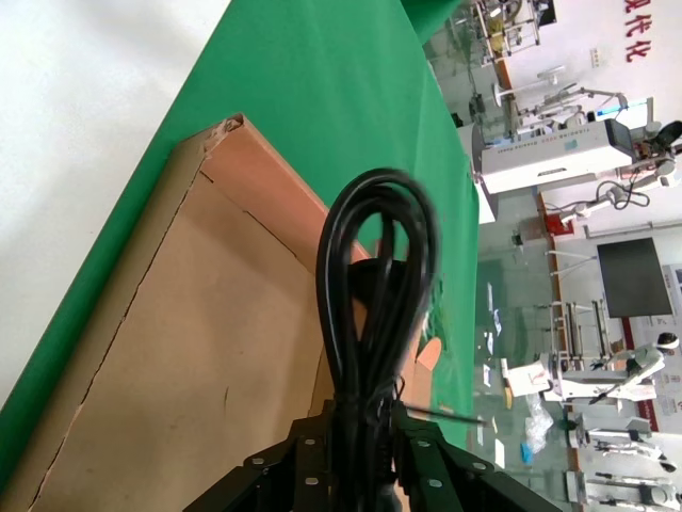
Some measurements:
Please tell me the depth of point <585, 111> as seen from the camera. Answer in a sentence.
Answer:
Relative to the camera, point <585, 111> sits at a depth of 5.55 m.
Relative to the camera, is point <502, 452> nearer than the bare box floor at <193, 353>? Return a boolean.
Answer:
False
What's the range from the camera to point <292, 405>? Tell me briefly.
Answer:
The distance from the camera to point <292, 405> is 0.29 m.
